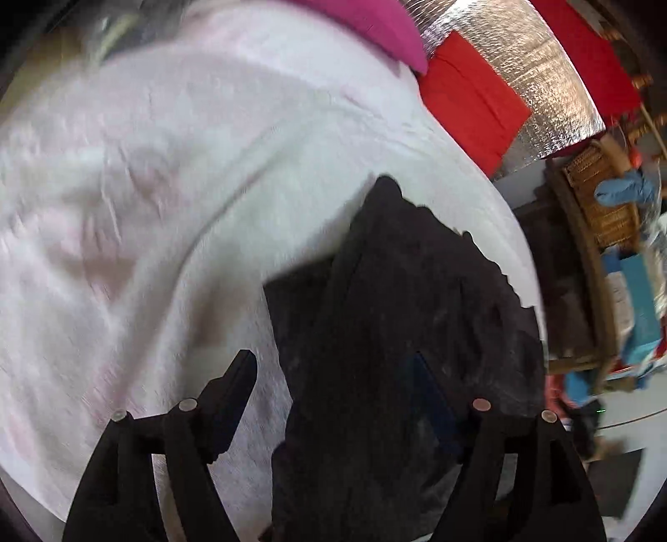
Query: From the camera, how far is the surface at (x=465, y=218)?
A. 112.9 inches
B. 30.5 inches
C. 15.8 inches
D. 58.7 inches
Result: C. 15.8 inches
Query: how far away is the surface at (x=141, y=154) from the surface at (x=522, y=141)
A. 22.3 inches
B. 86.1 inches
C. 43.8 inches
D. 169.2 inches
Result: C. 43.8 inches
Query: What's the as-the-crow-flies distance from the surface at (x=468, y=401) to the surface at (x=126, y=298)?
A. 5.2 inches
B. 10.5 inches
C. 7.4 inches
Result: C. 7.4 inches
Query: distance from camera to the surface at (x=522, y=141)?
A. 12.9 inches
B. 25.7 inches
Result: B. 25.7 inches
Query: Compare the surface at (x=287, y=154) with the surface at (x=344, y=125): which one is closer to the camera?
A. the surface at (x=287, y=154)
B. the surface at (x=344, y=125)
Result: A. the surface at (x=287, y=154)
